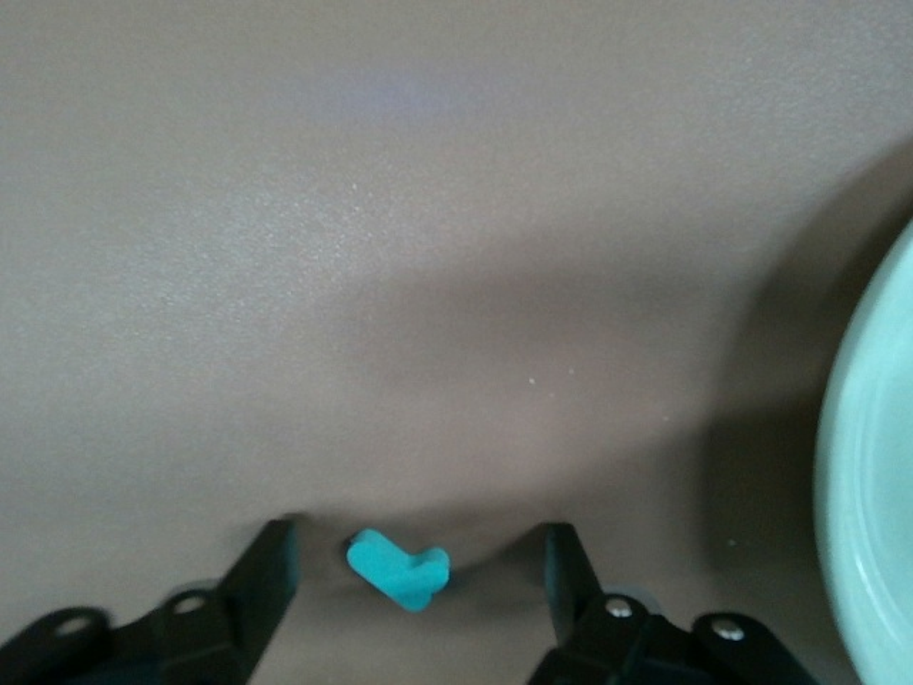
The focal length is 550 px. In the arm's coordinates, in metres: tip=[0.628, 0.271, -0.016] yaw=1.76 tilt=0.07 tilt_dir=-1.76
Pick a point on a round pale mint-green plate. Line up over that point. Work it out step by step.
Round pale mint-green plate: pixel (863, 481)
Where the gripper would land: (423, 545)
Gap right in the picture ≈ 0.106 m
Gap up in the picture ≈ 0.031 m
Picture right, in the arm's axes = (cos(yaw), sin(yaw)) = (cos(1.76), sin(1.76)) = (-0.188, 0.982)
Picture up, in the arm's axes = (-sin(yaw), cos(yaw)) = (-0.982, -0.188)
Move = gap right × picture right + gap up × picture up = 0.106 × (-0.188, 0.982) + 0.031 × (-0.982, -0.188) = (-0.050, 0.098) m
Target = tip + move = (0.628, 0.271) + (-0.050, 0.098) = (0.578, 0.369) m
Length of the move = √((-0.050)² + 0.098²) = 0.110 m
Lined up already (within 0.02 m)? 0.110 ≥ 0.02, so no
